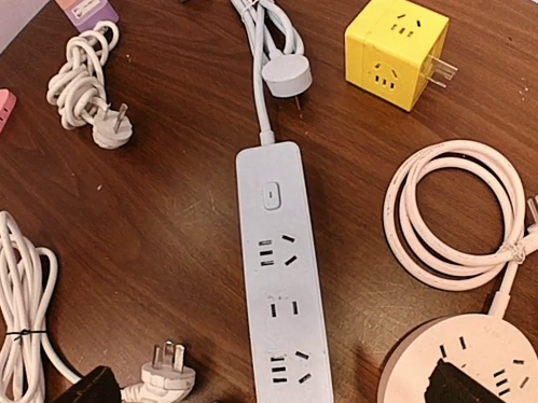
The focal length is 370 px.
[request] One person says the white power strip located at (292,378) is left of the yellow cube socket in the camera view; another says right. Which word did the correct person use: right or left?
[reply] left
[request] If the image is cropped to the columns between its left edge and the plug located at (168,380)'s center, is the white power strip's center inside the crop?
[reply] no
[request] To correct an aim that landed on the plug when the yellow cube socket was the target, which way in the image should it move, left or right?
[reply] right
